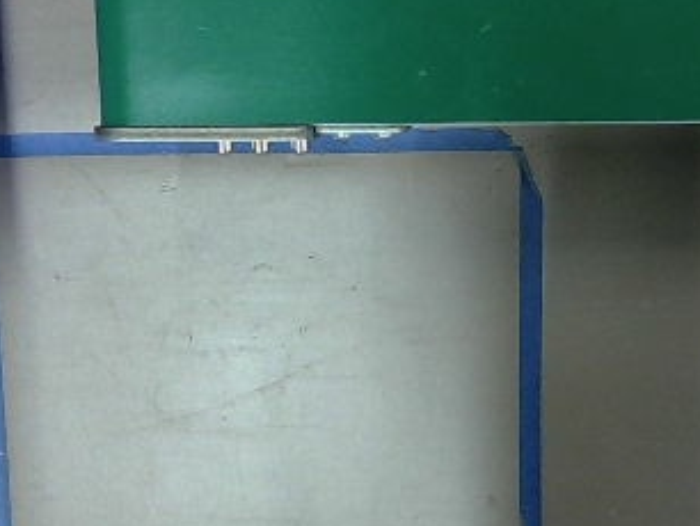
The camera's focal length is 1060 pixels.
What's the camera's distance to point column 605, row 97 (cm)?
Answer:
37.9 centimetres
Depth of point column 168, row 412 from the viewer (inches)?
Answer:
19.2 inches
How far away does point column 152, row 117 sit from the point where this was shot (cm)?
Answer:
39.6 centimetres
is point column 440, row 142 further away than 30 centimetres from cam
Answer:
yep
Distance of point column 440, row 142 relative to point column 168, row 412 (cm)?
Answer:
17.2 centimetres
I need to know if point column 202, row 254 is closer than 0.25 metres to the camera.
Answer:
nope
